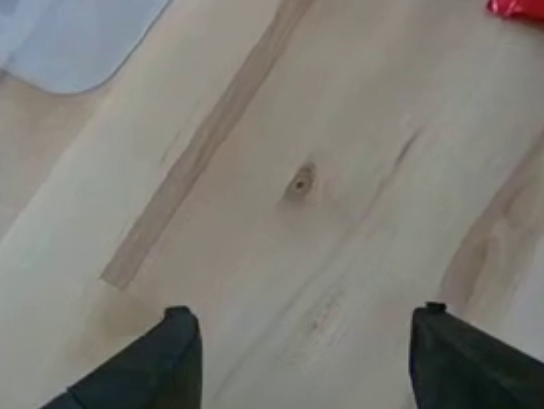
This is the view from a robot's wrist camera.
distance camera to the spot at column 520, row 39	0.26 m
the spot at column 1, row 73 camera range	0.28 m
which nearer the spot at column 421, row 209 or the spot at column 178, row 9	The spot at column 421, row 209
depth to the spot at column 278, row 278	0.23 m
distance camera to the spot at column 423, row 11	0.27 m
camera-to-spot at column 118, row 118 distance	0.27 m
